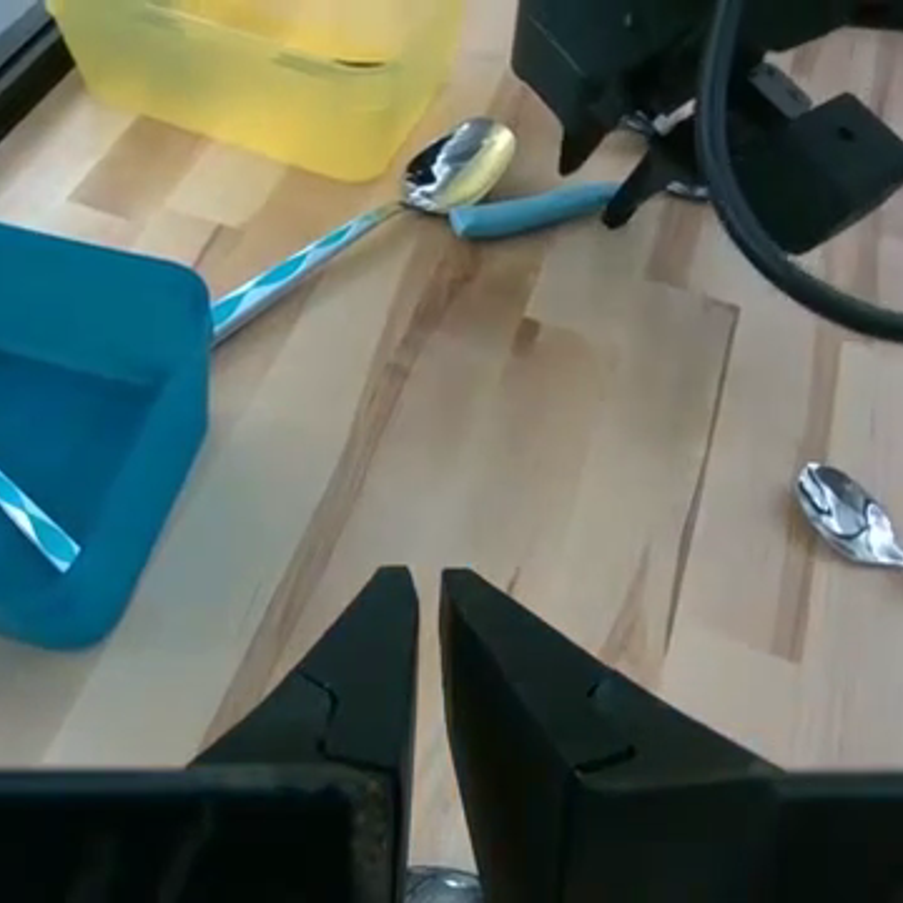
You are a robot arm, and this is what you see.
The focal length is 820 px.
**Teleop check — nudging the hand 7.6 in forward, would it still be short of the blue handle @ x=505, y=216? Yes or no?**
yes

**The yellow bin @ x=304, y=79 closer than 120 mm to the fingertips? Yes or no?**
no

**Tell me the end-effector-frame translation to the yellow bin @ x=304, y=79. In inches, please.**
left by 1.3 in, up by 3.5 in, forward by 11.3 in

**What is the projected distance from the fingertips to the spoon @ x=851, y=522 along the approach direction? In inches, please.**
approximately 6.6 in

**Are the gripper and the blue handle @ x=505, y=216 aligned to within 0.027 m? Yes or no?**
no

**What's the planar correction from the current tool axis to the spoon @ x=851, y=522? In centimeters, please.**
right by 16.8 cm, down by 6.5 cm

